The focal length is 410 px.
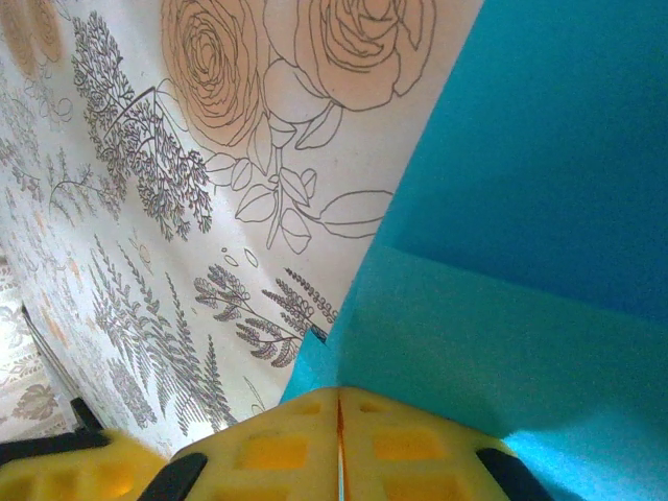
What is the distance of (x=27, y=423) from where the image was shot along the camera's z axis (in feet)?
2.031

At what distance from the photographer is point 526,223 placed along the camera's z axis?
0.052 m

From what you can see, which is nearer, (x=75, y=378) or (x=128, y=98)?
(x=128, y=98)

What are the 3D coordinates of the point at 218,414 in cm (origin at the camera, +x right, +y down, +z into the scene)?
(-4.6, 6.3, 15.6)

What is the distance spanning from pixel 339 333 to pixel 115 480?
9.2 centimetres

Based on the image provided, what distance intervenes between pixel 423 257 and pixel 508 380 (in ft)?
0.074

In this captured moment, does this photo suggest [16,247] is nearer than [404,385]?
No

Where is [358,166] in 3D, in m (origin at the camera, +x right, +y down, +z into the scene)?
(0.004, -0.014, 0.068)

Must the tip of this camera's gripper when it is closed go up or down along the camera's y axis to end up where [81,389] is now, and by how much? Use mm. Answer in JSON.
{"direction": "down", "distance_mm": 107}

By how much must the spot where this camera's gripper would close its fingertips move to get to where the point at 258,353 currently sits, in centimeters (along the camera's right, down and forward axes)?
(-2.4, -0.6, 2.3)

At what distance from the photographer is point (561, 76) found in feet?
0.145

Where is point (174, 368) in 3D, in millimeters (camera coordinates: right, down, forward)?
(-70, 51, 174)

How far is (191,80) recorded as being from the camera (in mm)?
94

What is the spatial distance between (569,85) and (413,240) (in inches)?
1.16

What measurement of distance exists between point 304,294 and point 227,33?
0.183 ft

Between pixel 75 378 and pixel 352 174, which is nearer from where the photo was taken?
pixel 352 174

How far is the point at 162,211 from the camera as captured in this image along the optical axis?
129mm

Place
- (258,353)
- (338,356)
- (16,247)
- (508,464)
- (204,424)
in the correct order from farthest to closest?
(16,247), (204,424), (258,353), (338,356), (508,464)

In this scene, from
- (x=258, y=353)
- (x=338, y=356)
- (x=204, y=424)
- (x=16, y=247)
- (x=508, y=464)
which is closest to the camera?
(x=508, y=464)

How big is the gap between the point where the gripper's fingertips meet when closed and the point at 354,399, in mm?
13

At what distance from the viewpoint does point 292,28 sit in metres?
0.068

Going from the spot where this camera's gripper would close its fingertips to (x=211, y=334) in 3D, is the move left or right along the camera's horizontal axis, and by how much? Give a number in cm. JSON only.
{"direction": "left", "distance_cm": 4.3}

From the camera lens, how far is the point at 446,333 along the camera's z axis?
0.218 ft

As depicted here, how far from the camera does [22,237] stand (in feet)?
1.138

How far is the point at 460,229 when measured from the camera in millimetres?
58

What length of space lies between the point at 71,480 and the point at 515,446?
0.123 meters

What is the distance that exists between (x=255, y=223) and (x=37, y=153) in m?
0.192
